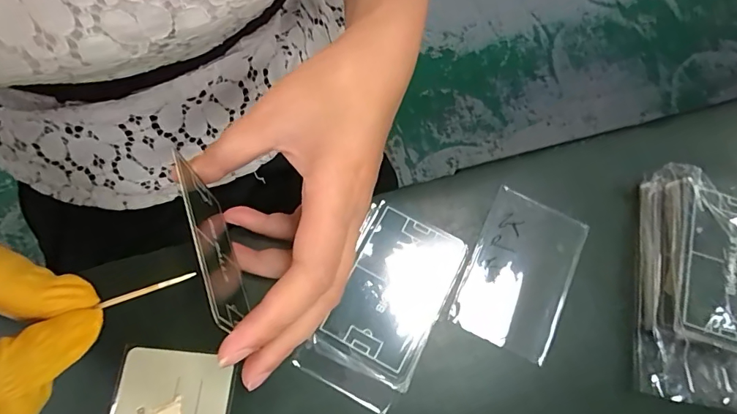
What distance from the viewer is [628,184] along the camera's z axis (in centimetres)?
28.0

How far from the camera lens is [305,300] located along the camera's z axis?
0.174 m

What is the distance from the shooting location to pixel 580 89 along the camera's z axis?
4.012 feet

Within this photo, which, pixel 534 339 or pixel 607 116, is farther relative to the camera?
pixel 607 116

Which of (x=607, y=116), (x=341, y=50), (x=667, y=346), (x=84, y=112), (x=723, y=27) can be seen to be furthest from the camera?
(x=723, y=27)

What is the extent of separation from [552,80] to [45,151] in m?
1.186

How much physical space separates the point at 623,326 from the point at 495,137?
0.926m

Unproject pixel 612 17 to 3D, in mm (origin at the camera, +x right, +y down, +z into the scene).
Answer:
(707, -549, 1297)

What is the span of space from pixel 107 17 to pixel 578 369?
303 millimetres

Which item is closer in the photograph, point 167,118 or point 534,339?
point 534,339

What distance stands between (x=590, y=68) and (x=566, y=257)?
3.869 feet

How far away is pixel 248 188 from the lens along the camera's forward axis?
38.6cm

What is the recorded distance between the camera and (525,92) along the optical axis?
1.181m

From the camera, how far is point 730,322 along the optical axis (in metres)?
0.228

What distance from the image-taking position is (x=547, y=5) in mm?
1302

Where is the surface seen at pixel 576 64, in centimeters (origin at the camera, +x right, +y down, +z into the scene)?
(57.7, -39.7, 124.2)

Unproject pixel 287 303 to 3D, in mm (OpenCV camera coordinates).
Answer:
(-31, 37, 172)

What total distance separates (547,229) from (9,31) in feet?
0.960

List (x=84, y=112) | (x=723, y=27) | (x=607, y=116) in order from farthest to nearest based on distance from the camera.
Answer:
(x=723, y=27), (x=607, y=116), (x=84, y=112)

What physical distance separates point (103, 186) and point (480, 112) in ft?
3.187

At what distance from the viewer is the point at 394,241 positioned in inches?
10.07

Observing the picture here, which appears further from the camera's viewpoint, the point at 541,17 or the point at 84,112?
the point at 541,17

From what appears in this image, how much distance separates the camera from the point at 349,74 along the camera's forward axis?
0.206m
